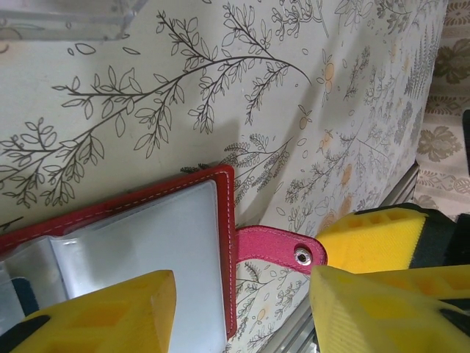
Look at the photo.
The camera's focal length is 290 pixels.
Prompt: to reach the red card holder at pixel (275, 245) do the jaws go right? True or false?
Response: true

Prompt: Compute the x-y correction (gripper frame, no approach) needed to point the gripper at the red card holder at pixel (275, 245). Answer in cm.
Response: right: 1.8 cm / down: 2.6 cm

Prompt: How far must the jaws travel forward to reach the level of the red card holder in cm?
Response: approximately 4.9 cm

